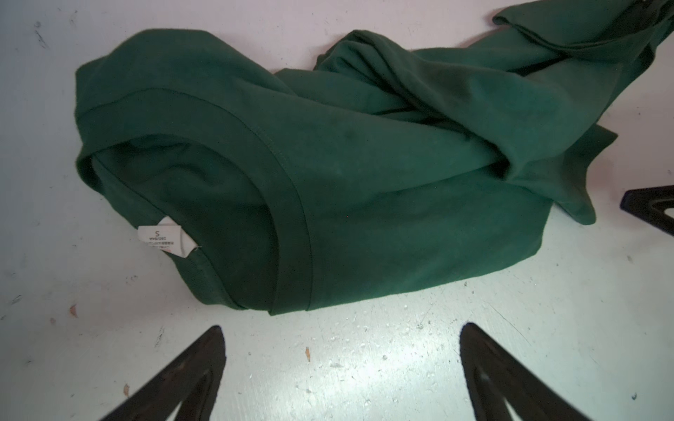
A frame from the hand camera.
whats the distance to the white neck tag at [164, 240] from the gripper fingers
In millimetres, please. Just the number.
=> 119
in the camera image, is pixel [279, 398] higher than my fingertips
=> no
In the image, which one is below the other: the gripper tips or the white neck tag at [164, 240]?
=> the gripper tips
